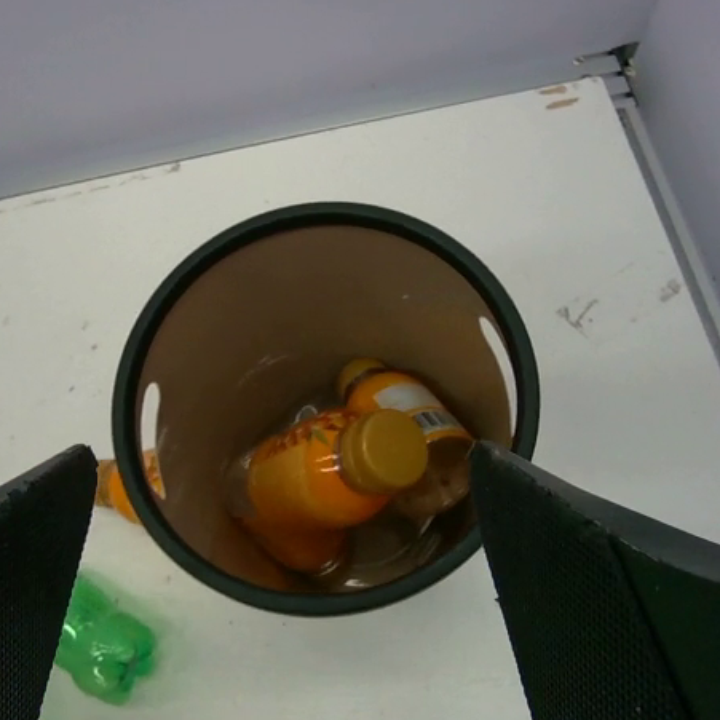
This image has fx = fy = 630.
Does nudging the cap at (x=360, y=366) on its left side, as the camera sees it, move it closer or farther, relative to the green bottle at (x=107, y=648)? Format: JSON
=> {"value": "farther"}
After rotating the image 360 degrees, is the green bottle at (x=107, y=648) on the left or right of the cap at (x=360, y=366)? Format: JSON
=> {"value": "left"}
If the photo is revealed on screen with a downward wipe, which of the green bottle at (x=107, y=648) or the cap at (x=360, y=366) shows up first? Format: JSON
=> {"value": "the cap"}
